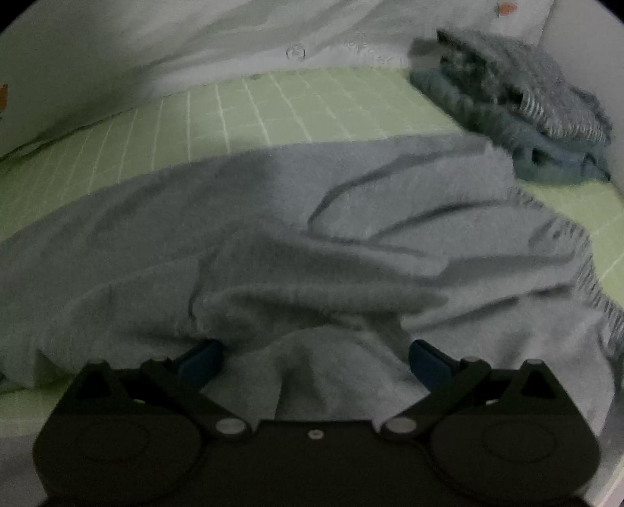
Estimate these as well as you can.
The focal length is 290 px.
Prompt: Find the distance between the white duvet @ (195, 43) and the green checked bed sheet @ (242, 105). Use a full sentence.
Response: The distance of the white duvet @ (195, 43) from the green checked bed sheet @ (242, 105) is about 12.4 cm.

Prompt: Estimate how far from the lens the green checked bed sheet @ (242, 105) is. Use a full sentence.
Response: From where the picture was taken, the green checked bed sheet @ (242, 105) is about 28.2 cm away.

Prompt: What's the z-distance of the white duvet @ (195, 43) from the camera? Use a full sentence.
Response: Relative to the camera, the white duvet @ (195, 43) sits at a depth of 25.6 cm.

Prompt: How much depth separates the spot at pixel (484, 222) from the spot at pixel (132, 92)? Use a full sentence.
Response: The distance from the camera to the spot at pixel (132, 92) exceeds that to the spot at pixel (484, 222) by 8.3 cm.

